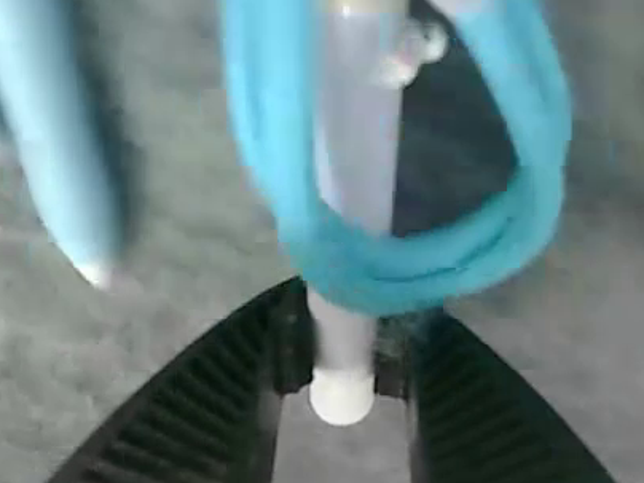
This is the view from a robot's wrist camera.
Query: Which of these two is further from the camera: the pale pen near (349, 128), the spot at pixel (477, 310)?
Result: the spot at pixel (477, 310)
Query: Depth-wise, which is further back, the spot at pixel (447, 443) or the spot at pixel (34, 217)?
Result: the spot at pixel (34, 217)
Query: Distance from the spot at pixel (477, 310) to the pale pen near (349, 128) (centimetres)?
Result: ~4.8 cm
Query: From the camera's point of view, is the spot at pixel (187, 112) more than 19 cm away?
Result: no
